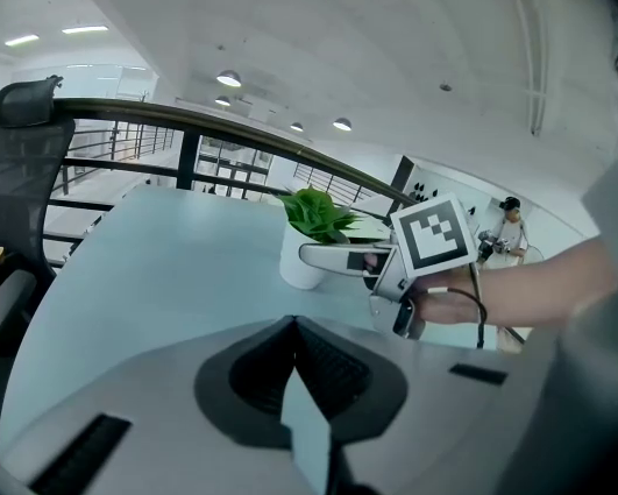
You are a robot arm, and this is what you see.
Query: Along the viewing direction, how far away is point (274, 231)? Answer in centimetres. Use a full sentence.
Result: From the viewpoint of this photo, point (274, 231) is 45.5 centimetres away.
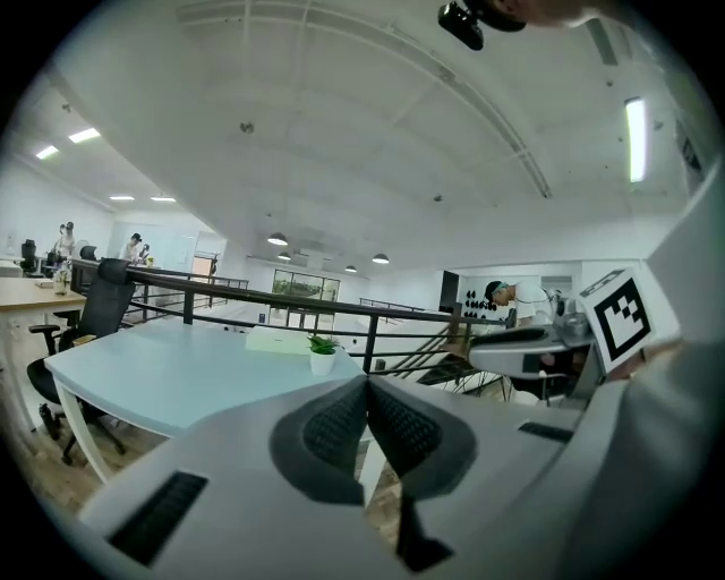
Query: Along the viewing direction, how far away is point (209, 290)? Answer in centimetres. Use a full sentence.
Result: From the viewpoint of this photo, point (209, 290) is 89.7 centimetres away.
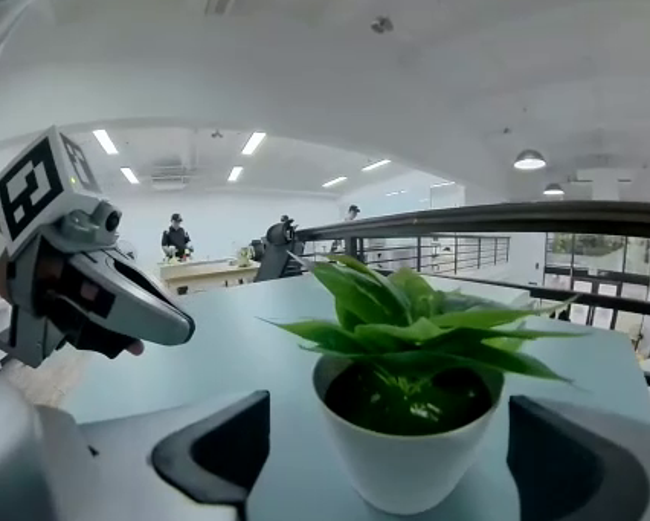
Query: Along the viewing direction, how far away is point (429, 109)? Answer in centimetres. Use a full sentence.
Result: From the viewpoint of this photo, point (429, 109) is 334.4 centimetres away.
